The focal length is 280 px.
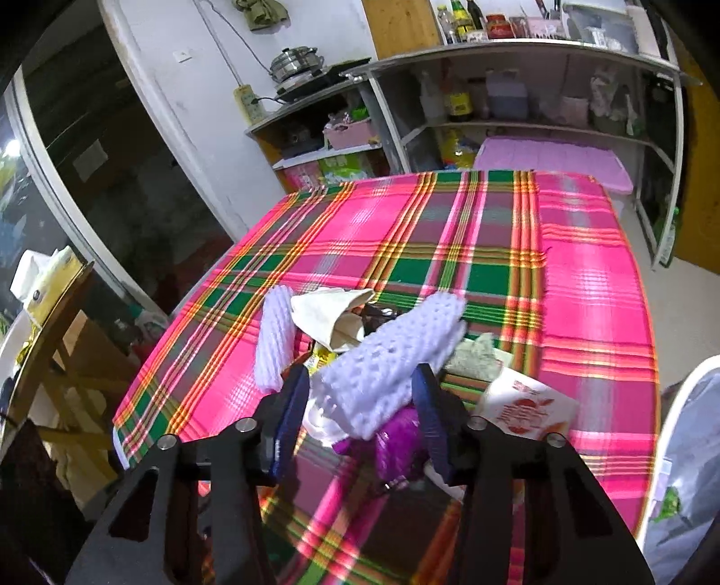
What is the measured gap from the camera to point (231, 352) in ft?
0.924

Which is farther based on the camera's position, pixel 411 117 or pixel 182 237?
pixel 182 237

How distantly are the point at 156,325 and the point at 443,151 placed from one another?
1.553m

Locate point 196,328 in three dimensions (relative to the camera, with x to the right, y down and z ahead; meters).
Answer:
(-0.228, 0.037, 0.343)

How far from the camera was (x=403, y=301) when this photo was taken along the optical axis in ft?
0.778

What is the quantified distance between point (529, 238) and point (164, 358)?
1.594 ft

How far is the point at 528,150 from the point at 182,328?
106.9 cm

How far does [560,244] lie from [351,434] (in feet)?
0.791

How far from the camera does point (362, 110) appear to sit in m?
0.818

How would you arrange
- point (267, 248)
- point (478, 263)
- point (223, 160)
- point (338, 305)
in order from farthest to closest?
point (223, 160) > point (267, 248) > point (478, 263) > point (338, 305)

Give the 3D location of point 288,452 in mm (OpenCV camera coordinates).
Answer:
(-22, 48, 77)

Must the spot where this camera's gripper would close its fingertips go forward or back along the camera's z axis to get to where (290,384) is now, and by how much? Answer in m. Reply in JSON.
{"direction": "back", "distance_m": 0.028}

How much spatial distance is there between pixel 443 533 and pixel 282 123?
151.4 cm

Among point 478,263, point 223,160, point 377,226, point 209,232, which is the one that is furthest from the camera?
point 209,232

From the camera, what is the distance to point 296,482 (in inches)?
6.32

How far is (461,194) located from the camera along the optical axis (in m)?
0.318

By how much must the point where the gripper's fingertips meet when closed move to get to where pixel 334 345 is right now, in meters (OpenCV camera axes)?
(-0.015, -0.011, 0.035)

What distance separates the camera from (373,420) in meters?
0.125

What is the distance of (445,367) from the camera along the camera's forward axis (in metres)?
0.173

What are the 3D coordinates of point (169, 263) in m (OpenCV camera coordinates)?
(-2.103, -0.431, 2.554)

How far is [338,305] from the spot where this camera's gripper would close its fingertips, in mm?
56

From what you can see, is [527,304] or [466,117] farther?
[466,117]

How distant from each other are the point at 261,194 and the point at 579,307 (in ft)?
4.669

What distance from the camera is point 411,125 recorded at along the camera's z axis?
3.073 feet

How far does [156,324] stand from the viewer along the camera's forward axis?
1021 mm

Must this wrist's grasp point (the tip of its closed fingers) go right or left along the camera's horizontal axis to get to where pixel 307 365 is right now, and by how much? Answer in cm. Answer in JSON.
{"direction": "left", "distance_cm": 3.7}
